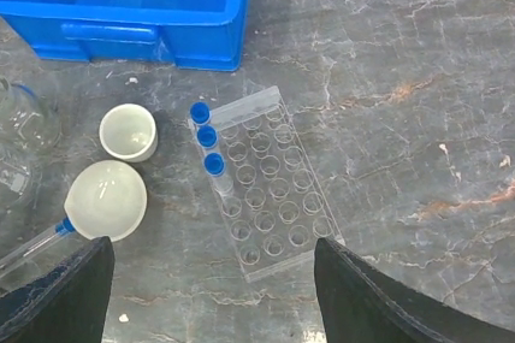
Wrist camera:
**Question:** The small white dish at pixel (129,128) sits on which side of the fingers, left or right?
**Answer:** left

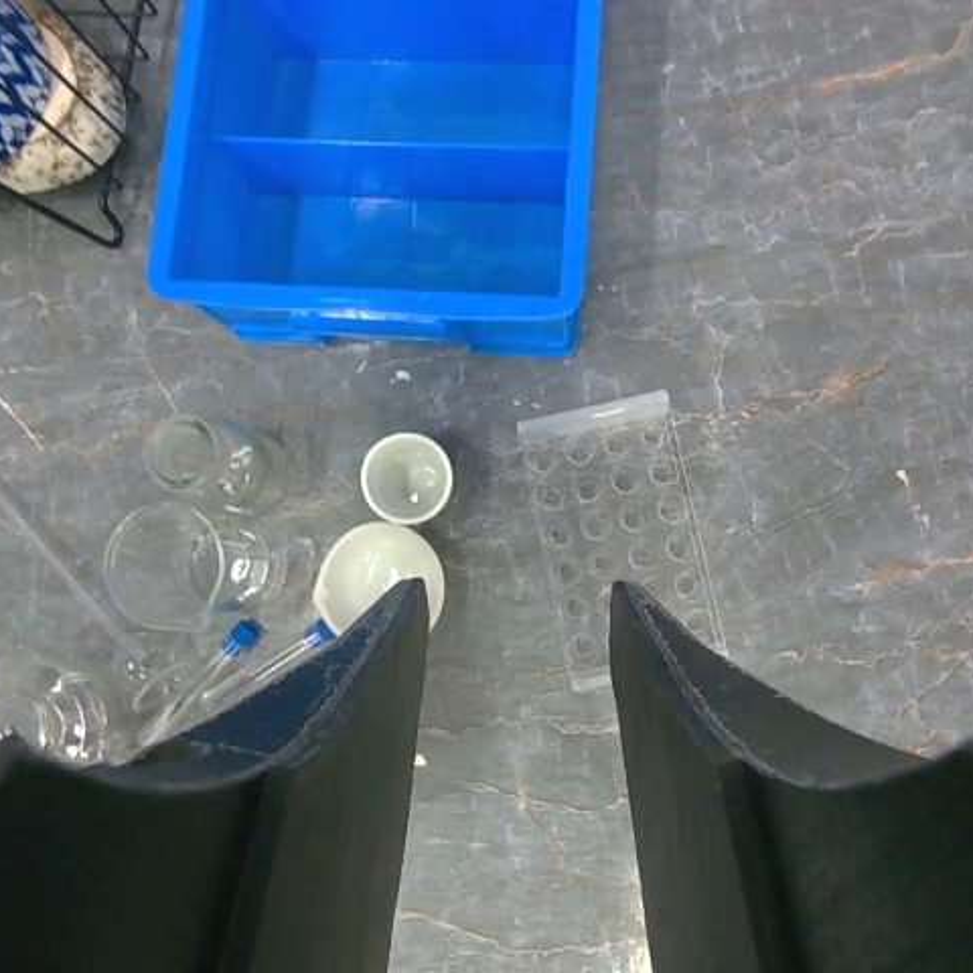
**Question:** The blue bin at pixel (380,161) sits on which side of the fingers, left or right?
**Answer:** left

